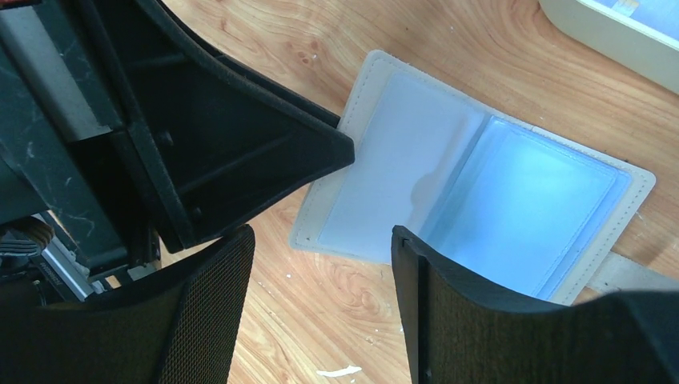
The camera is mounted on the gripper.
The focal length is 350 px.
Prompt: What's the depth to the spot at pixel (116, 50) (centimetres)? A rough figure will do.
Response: 8 centimetres

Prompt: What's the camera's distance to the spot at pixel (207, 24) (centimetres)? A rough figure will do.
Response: 26 centimetres

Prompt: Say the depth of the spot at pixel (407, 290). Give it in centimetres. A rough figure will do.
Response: 11 centimetres

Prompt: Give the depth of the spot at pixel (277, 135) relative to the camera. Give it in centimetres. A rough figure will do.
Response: 13 centimetres

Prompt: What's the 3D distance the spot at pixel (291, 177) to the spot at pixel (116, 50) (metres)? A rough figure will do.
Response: 0.08 metres

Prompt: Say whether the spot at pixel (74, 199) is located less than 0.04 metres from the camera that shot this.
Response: no

